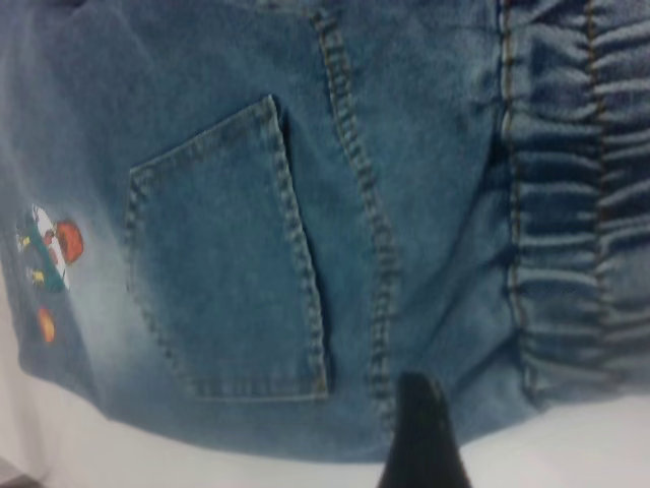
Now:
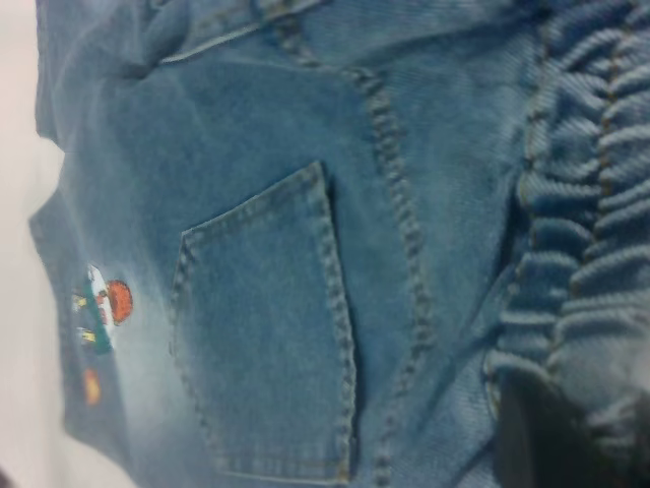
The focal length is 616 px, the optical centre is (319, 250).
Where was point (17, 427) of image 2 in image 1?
out of view
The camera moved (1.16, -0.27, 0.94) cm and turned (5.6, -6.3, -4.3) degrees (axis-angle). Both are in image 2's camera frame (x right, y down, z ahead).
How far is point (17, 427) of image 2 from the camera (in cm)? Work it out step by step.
Same point in image 1: out of view, so can't triangulate
Depth by eye ~ 68.9 cm
